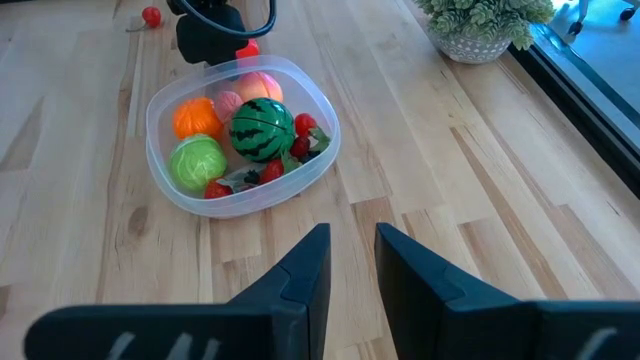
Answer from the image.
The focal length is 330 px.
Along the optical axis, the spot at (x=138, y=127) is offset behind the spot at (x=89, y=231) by 7.1 cm.
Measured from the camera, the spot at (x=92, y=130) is 36.5 cm away.
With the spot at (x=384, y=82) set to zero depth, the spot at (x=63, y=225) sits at -11.3 cm.
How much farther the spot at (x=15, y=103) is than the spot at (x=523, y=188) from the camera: 6.3 cm.
